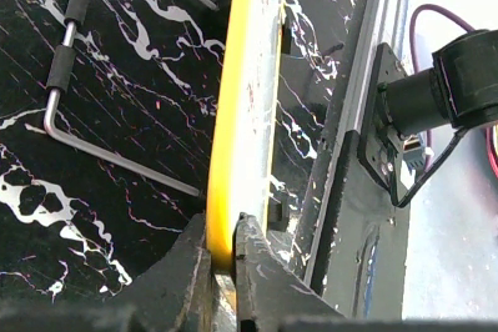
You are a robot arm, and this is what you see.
Measured from the camera, the board near (246, 66) is 0.122 meters away.
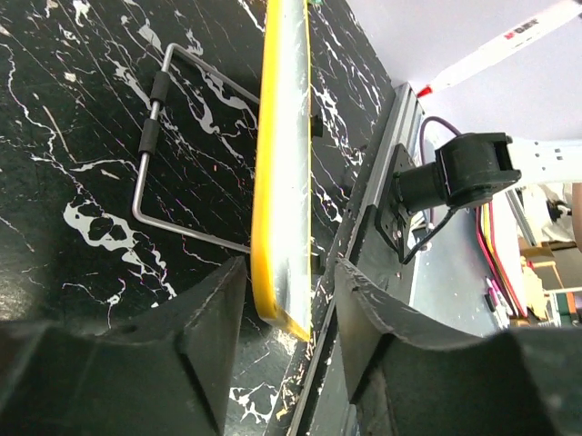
Measured from the camera, the red-capped white marker near (506, 44) is 0.162 meters away.
